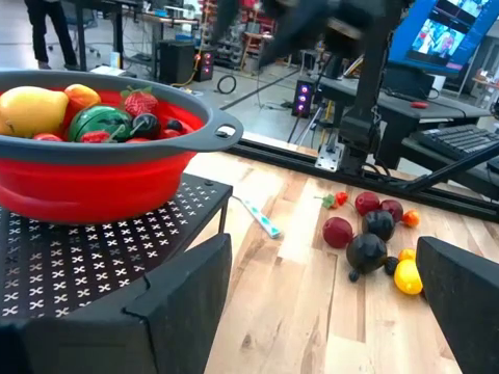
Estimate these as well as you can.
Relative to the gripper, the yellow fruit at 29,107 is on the left.
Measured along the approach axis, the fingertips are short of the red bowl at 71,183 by 4 inches.
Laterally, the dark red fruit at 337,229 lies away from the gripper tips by 2 inches right.
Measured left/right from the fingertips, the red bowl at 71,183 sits 6 inches left.
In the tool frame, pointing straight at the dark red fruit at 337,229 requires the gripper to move down.
